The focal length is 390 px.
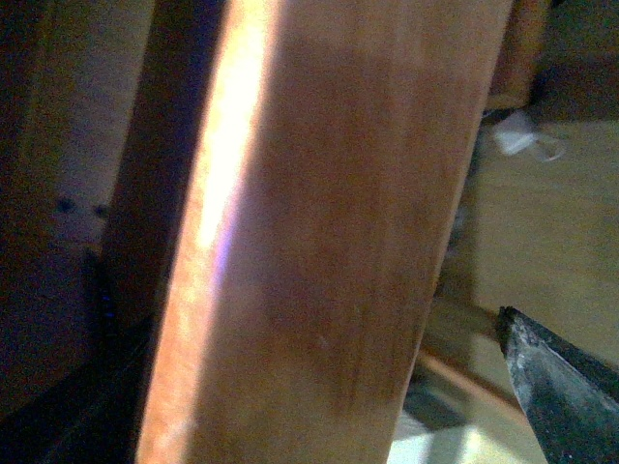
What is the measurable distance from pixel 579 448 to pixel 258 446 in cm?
6.2

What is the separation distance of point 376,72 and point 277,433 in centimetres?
6.6

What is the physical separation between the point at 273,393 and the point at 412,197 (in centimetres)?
4.5

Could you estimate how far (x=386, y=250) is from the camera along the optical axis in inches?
2.94

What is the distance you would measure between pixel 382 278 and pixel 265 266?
26 mm

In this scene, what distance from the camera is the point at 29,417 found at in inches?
2.44

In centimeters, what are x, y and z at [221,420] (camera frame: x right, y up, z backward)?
(-1.4, -3.1, -6.4)

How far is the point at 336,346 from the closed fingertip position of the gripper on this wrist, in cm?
3.0

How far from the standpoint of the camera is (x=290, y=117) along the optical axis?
0.061 m

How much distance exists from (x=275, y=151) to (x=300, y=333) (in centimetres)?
3.1

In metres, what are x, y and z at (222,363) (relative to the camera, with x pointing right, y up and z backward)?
(-0.014, -0.020, -0.062)

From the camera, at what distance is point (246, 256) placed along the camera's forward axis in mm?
61

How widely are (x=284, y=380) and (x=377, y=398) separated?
0.091 ft

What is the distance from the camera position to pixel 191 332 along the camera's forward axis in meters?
0.059

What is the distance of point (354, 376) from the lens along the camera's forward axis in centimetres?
7.7

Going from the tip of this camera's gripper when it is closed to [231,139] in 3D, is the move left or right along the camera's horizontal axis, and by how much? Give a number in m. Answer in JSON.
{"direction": "left", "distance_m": 0.021}

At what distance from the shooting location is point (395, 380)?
0.290 feet

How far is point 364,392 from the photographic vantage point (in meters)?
0.080

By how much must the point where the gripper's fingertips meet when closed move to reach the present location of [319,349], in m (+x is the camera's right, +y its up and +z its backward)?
(-0.007, 0.001, 0.032)

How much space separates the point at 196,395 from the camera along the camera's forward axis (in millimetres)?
61

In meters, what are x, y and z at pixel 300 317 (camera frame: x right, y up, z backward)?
(-0.002, -0.014, -0.067)
